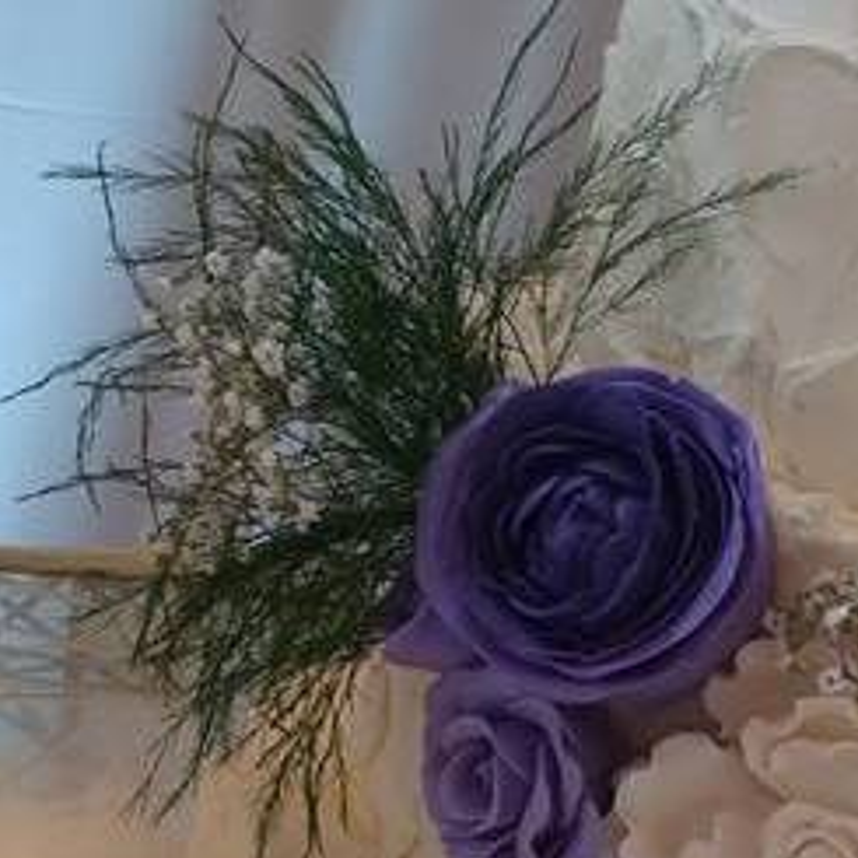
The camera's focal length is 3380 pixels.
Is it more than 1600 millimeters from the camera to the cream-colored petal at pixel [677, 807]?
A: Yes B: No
B
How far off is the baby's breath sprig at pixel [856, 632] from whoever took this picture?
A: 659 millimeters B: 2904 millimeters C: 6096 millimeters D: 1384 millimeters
A
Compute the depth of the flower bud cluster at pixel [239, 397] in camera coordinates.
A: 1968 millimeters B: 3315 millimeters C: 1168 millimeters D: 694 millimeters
D
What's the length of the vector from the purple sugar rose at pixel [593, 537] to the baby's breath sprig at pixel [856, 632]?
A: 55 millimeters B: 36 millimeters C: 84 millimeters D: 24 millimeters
A
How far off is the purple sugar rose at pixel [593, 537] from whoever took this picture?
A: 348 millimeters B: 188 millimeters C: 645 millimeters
C
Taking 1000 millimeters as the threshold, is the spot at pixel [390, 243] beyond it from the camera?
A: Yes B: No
B
